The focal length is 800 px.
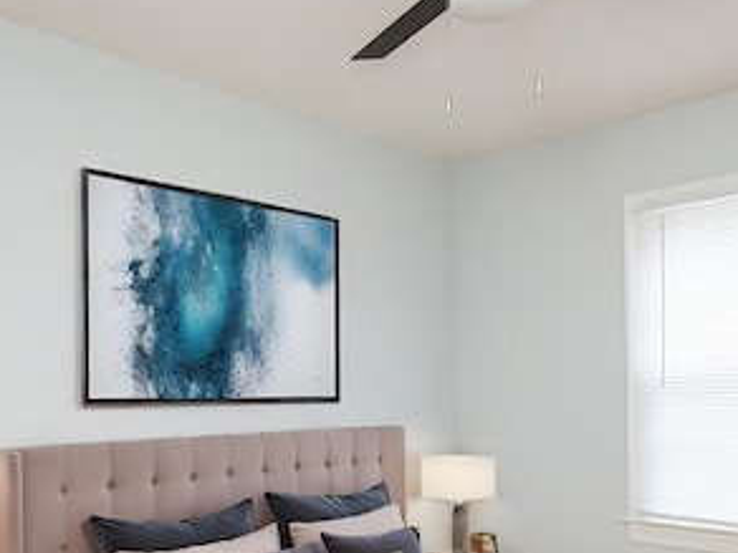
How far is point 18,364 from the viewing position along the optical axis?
2754mm

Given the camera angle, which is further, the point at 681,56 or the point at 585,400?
the point at 585,400

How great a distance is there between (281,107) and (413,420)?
1783 mm

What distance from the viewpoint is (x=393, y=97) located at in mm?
3743

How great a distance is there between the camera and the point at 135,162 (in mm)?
3212

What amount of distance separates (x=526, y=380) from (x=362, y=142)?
5.02 feet

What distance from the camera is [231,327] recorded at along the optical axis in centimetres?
344

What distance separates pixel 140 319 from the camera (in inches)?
122

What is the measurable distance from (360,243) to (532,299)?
98 centimetres

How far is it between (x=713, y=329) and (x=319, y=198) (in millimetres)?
1925

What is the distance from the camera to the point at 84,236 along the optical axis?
2.99 m

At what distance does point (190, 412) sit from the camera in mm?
3277

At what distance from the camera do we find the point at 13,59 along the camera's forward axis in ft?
9.46

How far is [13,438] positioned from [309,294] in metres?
1.56

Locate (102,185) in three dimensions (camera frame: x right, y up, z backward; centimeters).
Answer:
(-103, 34, -306)

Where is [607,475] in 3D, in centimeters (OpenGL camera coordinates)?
(117, -100, -401)

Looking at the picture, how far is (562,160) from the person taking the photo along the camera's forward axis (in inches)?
172

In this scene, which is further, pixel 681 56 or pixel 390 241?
pixel 390 241

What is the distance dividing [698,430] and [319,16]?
2501 millimetres

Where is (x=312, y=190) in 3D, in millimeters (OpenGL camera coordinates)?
(-286, 406, -3966)

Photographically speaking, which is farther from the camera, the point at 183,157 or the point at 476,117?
the point at 476,117
